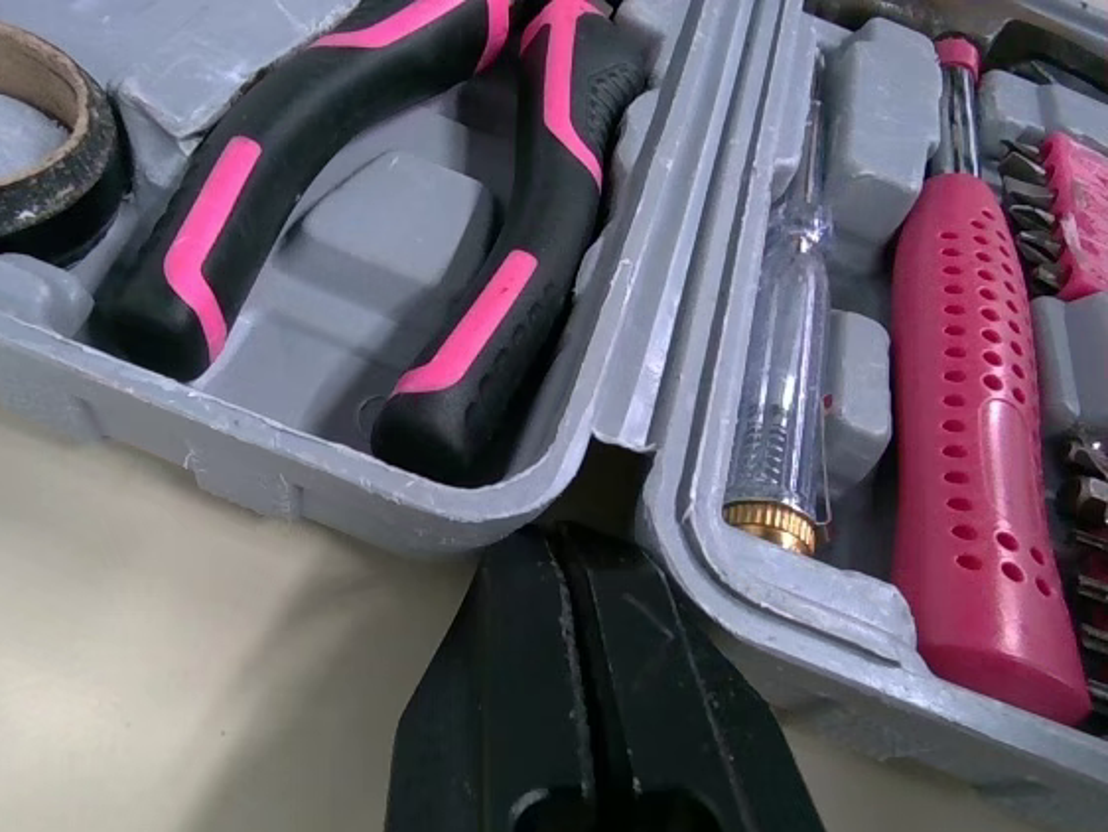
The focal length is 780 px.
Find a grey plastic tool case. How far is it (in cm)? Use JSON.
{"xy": [269, 432], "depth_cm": 7.7}
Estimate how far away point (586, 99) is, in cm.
12.0
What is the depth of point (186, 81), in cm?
10.4
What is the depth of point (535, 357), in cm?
9.8
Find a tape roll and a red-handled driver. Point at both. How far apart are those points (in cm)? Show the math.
Tape roll: at (50, 211), depth ≈ 9.1 cm
Red-handled driver: at (974, 562), depth ≈ 9.2 cm
Gap in the image plane ≈ 11.8 cm
Depth gap = 9.2 - 9.1 = 0.1 cm
Straight-line distance = sqrt(gap in the image plane^2 + depth gap^2) = sqrt(11.8^2 + 0.1^2) = 11.8 cm
